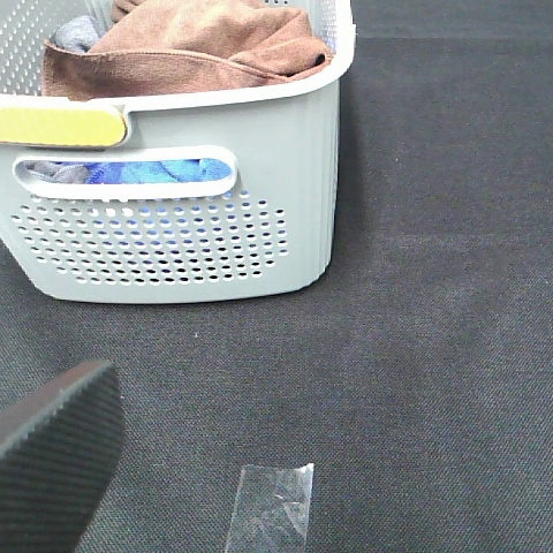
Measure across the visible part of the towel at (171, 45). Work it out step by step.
Real span ≈ 20.8 cm
Opposite edges: (44, 55), (312, 35)
Span in the image = sqrt((312 - 44)^2 + (55 - 35)^2) = 269 px
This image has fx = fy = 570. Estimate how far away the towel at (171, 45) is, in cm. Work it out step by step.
Depth = focal length * real span / span in the image = 570 * 20.8 / 269 = 44.1 cm
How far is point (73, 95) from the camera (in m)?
0.442
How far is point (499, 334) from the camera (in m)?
0.421
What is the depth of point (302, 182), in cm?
34.9
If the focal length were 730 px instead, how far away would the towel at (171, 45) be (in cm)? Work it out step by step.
Depth = focal length * real span / span in the image = 730 * 20.8 / 269 = 56.4 cm
